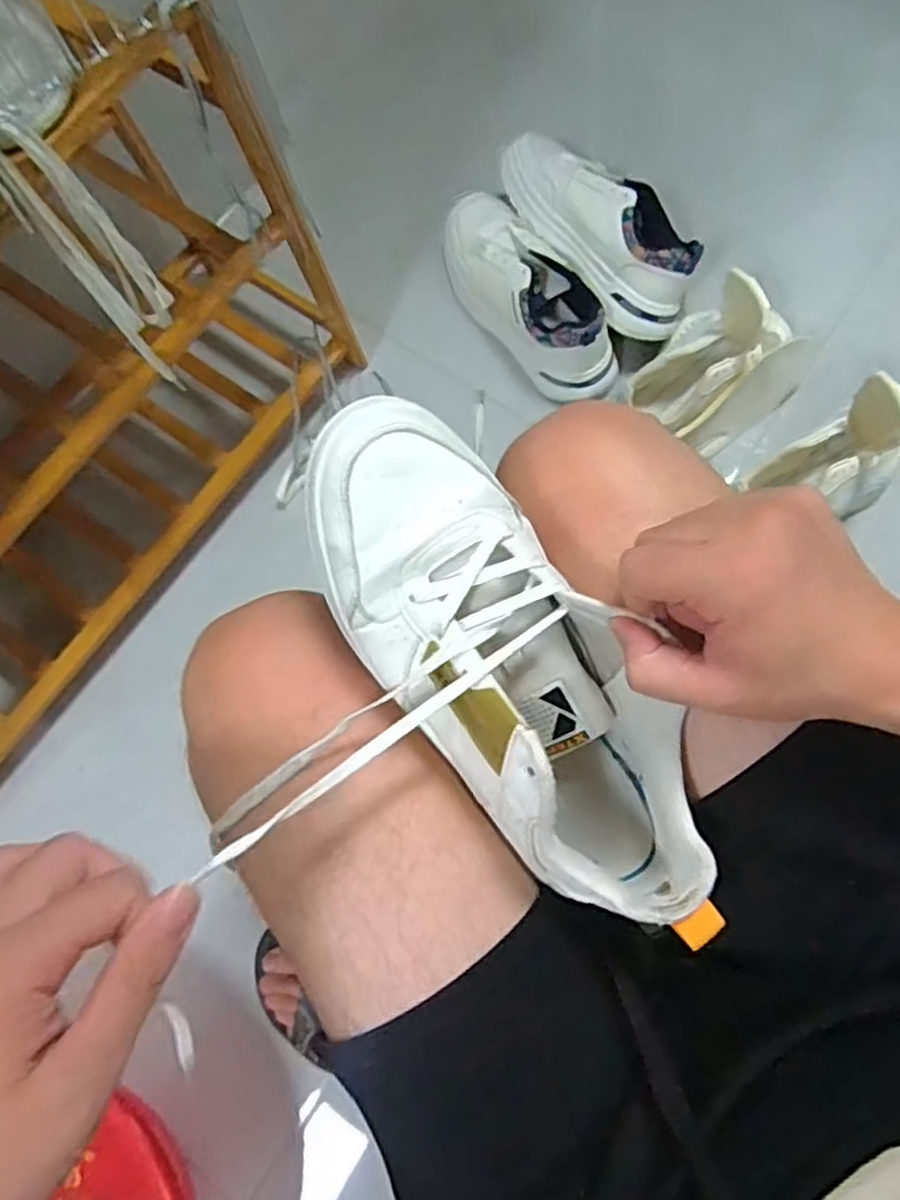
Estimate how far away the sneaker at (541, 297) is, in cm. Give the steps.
Edge pixels: (448, 211), (609, 390)
Actual span parallel to the image plane ≈ 28.2 cm
Span in the image = √((609 - 448)² + (390 - 211)²) = 241 px
Focal length ≈ 750 px
Depth = focal length · actual span / span in the image = 750 · 28.2 / 241 = 87.8 cm
